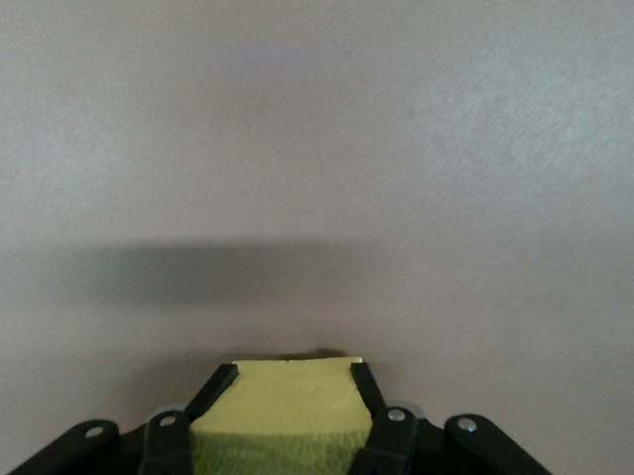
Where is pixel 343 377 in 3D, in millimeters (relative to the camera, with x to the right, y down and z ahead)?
(9, 54, 148)

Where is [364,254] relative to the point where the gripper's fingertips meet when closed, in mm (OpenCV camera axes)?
(31, -53, 10)

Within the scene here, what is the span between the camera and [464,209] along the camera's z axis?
16.7 cm

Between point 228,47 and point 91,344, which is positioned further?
point 91,344

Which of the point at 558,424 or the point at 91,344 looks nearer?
the point at 558,424

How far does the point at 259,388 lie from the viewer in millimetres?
141

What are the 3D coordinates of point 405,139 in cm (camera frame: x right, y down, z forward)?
(3.8, -4.4, 16.7)

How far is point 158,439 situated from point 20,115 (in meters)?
0.179

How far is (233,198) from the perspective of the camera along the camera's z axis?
17.9cm

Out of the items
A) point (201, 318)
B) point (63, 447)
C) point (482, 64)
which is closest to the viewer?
point (63, 447)

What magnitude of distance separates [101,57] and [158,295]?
0.384ft

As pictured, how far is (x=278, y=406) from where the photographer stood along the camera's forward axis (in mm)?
128

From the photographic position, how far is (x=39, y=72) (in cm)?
18.5

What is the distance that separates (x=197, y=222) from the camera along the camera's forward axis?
182 millimetres

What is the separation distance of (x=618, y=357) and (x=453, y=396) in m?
0.072

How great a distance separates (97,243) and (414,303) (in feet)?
0.515

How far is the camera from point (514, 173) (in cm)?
16.4

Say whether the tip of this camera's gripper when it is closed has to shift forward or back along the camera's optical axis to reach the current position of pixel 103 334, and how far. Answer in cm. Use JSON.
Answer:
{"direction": "forward", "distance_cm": 3.0}

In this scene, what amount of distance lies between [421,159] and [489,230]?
4.3cm

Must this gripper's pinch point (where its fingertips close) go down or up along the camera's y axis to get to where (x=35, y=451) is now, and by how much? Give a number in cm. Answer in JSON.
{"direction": "down", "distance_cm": 5.6}

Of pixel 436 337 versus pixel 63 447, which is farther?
pixel 436 337

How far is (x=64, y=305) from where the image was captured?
0.640ft

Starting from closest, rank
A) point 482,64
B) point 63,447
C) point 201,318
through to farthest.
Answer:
point 63,447 → point 482,64 → point 201,318

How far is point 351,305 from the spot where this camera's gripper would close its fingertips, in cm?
4.1

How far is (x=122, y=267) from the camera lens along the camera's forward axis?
18.9 centimetres

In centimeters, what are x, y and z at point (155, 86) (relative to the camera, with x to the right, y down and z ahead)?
(-7.7, -7.2, 17.9)

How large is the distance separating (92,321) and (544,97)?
9.28 inches
